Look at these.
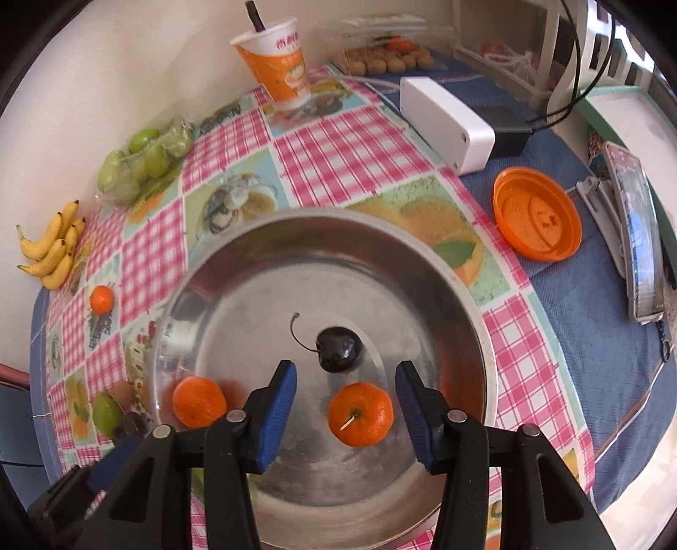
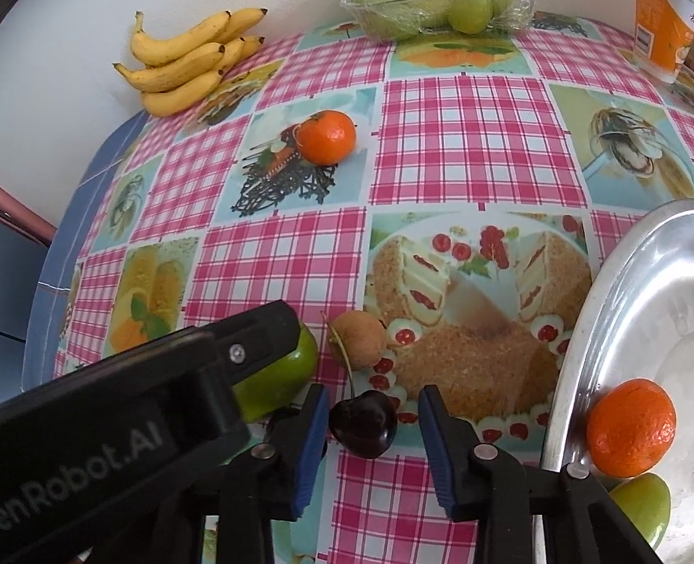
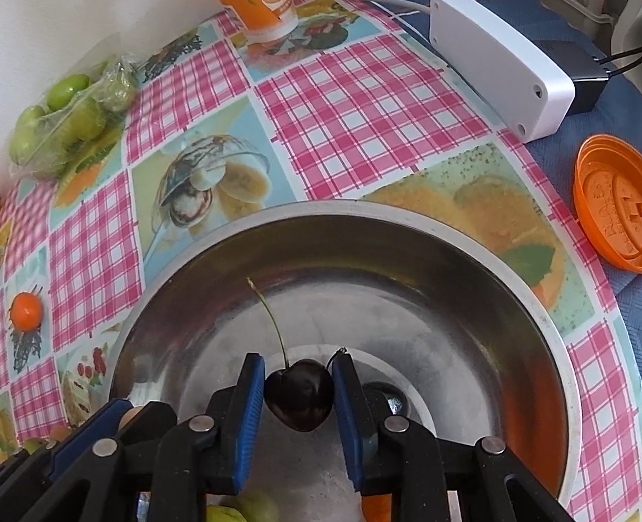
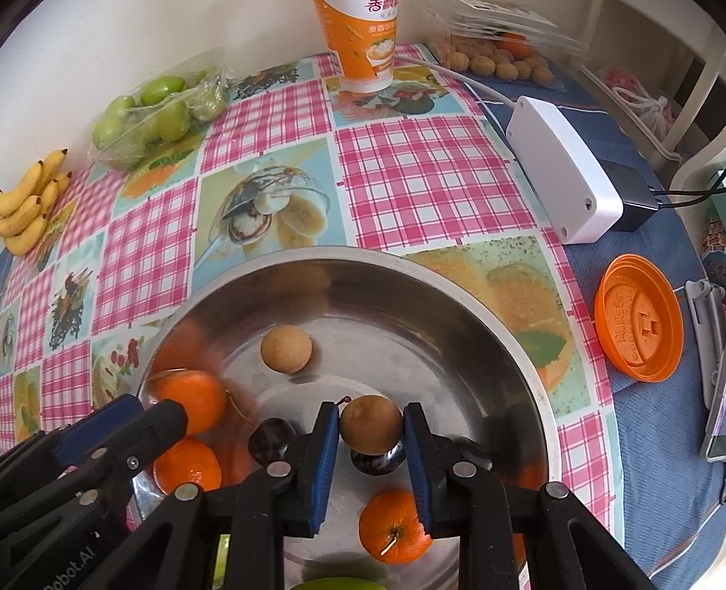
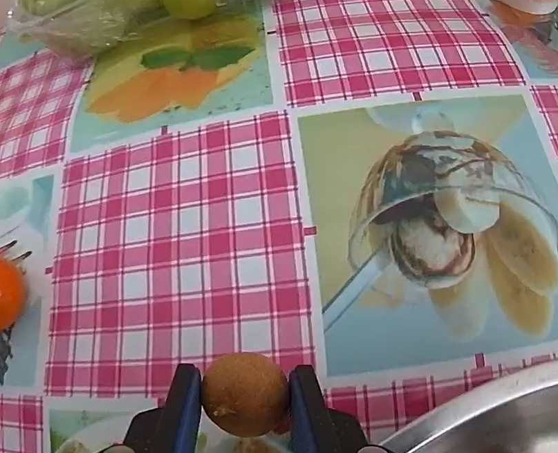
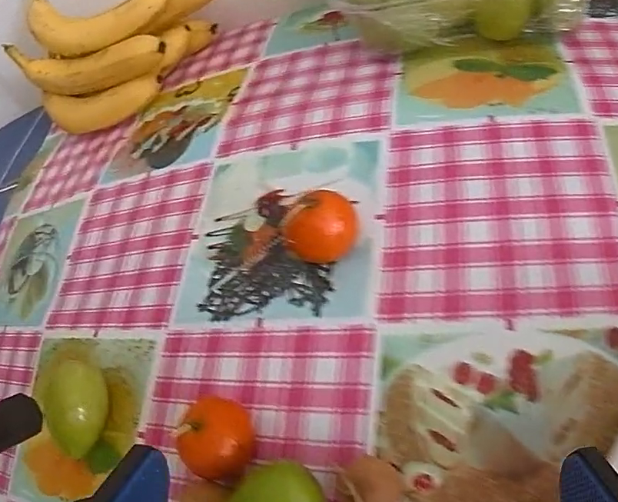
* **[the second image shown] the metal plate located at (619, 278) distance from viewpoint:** 84 mm
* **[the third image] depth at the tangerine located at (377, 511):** 99 mm
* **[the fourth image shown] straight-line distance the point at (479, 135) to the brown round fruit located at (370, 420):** 233 mm
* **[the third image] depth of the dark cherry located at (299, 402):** 111 mm
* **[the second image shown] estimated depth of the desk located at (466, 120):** 171 mm
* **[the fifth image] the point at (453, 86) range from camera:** 186 mm
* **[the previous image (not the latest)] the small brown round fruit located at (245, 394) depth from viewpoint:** 106 mm
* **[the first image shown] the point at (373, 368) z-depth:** 158 mm
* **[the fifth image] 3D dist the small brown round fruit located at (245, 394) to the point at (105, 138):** 162 mm
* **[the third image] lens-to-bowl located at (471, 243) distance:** 117 mm
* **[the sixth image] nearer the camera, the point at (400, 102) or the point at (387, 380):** The point at (387, 380)
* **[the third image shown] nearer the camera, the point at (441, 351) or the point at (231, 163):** The point at (441, 351)
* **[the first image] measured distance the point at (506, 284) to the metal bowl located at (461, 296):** 59 mm
